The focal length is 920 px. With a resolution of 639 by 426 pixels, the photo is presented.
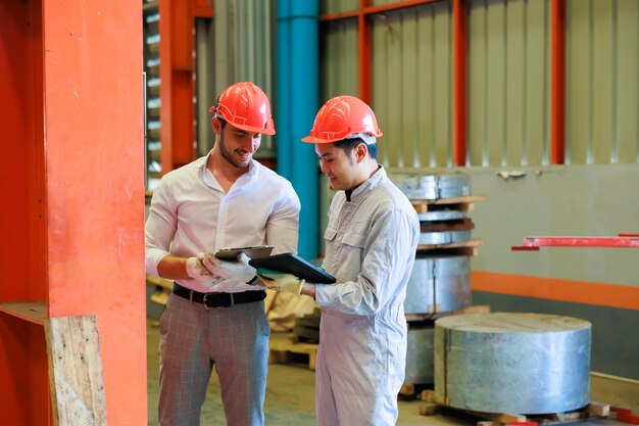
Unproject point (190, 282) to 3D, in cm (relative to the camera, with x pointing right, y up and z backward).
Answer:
(-57, -30, -401)

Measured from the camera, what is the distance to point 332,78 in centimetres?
1179

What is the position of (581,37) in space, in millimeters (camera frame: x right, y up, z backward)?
(2510, 1683, -8781)

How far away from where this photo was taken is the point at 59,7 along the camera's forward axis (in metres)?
3.09

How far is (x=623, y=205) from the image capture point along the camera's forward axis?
823 cm

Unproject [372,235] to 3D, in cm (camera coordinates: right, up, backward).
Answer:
(21, -9, -363)

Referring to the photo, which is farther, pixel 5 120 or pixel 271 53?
pixel 271 53

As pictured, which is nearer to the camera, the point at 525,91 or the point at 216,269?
the point at 216,269

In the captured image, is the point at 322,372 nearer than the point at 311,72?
Yes

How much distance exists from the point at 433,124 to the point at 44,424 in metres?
7.40

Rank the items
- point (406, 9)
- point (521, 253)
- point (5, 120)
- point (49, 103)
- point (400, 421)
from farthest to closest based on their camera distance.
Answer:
point (406, 9)
point (521, 253)
point (400, 421)
point (5, 120)
point (49, 103)

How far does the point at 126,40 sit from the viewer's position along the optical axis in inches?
128

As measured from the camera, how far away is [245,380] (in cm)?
402

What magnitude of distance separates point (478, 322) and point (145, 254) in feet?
13.0

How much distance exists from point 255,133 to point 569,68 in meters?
5.66

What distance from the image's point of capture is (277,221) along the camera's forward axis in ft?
13.7

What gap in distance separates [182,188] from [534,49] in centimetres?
602

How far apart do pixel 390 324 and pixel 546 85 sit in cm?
603

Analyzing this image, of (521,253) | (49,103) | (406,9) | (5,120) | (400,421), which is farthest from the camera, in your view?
(406,9)

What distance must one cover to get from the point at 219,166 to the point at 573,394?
3.76 meters

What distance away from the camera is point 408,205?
3748 millimetres

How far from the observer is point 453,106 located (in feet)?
32.9

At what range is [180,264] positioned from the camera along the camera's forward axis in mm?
3943
